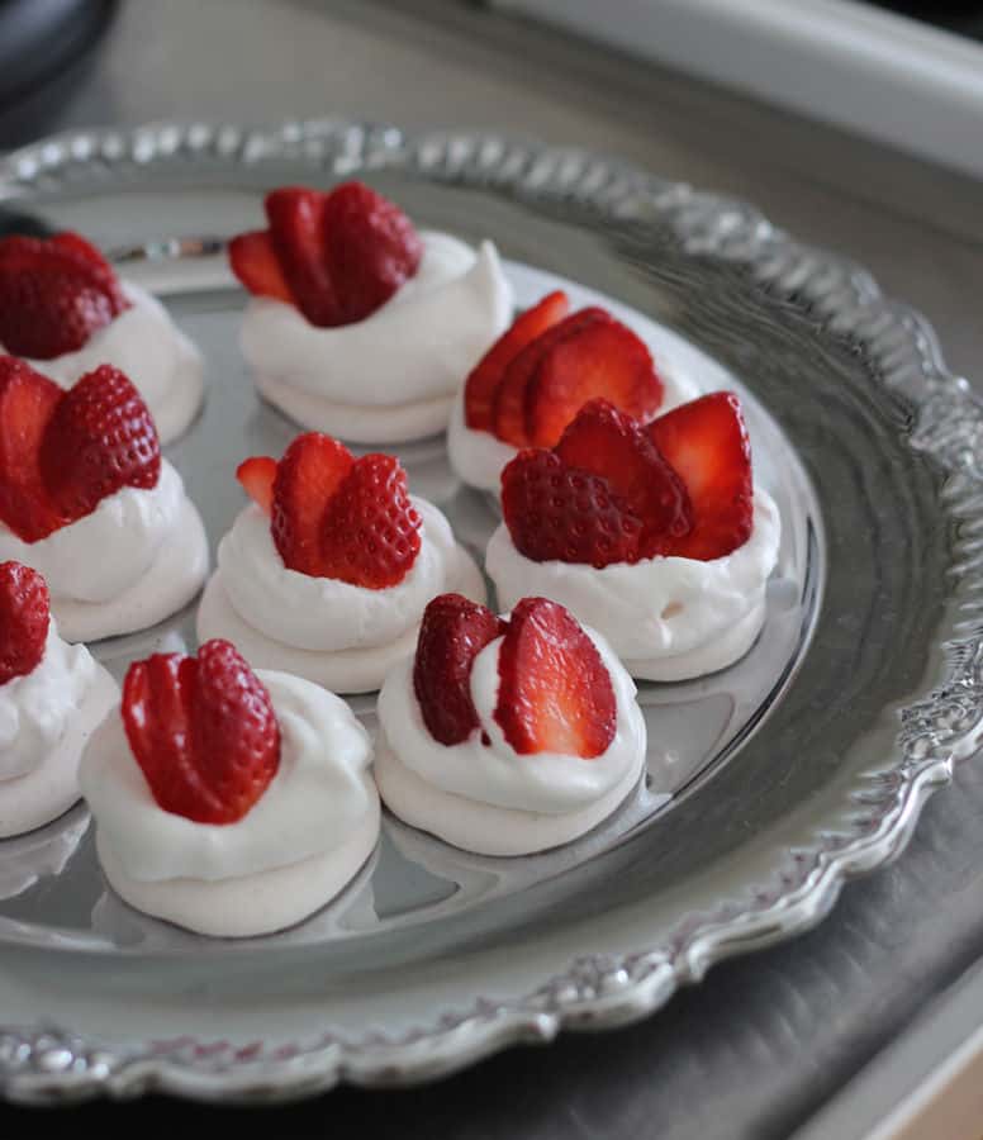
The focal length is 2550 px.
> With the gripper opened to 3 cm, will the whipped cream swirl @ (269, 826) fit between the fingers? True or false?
false
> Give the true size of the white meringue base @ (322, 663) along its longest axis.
about 7 cm
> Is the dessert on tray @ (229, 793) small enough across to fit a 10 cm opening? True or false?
true
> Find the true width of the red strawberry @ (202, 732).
about 3 cm
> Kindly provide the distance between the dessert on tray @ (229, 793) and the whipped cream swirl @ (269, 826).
about 1 cm
